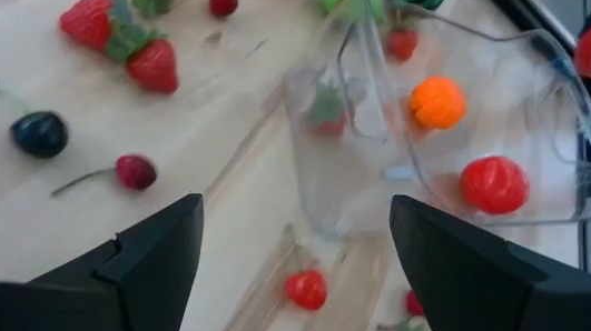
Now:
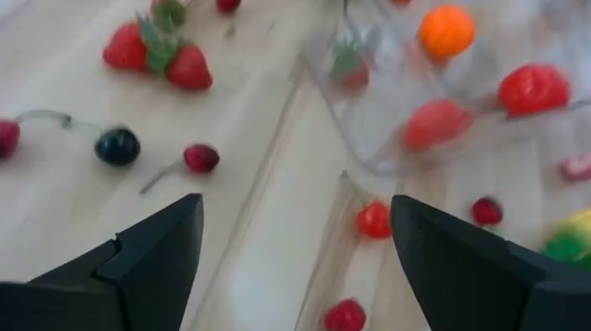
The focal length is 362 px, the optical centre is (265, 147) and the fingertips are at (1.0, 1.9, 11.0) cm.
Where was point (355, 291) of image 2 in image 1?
out of view
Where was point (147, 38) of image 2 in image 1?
[116, 18]
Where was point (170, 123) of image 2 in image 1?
[114, 123]
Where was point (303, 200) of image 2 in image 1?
[236, 246]
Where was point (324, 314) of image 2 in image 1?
out of view
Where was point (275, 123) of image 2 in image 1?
[232, 153]
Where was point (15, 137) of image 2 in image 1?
out of view
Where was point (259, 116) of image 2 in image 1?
[217, 140]
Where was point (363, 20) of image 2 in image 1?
[354, 68]
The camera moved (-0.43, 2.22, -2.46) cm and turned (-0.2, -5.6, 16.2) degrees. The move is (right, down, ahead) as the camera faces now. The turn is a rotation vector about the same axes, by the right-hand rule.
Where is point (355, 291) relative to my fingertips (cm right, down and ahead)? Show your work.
Match in image 1: out of view, so can't triangulate
Depth ≈ 21.7 cm
Right of the camera = (x − centre x) × depth ÷ focal length = (355 − 265) × 21.7 ÷ 362 = 5.4 cm
Down from the camera = (y − centre y) × depth ÷ focal length = (291 − 147) × 21.7 ÷ 362 = 8.6 cm
From the fingertips = (right, down, depth) − fingertips = (5.4, 8.6, 21.7) − (1.0, 1.9, 11.0) = (4.4, 6.7, 10.7) cm
Between the fingers? no
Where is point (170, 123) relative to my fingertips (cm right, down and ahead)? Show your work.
Match in image 1: (114, 123)
Lens distortion: small
With the camera's turn undone = (114, 123) rotated by (0.2, 5.6, -16.2) degrees = (153, 159)
Disparity in y = 159 − 123 = 36 px
Pixels from centre = 159 − 147 = 12 px
Depth = (focal length × move down − pixels from centre × move ahead) ÷ disparity = (362 × 2.22 − 12 × (-2.46)) ÷ 36 = (803.64 − (-29.52)) ÷ 36 = 833.16 ÷ 36 = 23.1 cm
Right of the camera = (x − centre x) × depth ÷ focal length = (170 − 265) × 23.1 ÷ 362 = -6.1 cm
Down from the camera = (y − centre y) × depth ÷ focal length = (123 − 147) × 23.1 ÷ 362 = -1.5 cm
From the fingertips = (right, down, depth) − fingertips = (-6.1, -1.5, 23.1) − (1.0, 1.9, 11.0) = (-7.1, -3.4, 12.1) cm
Between the fingers? no
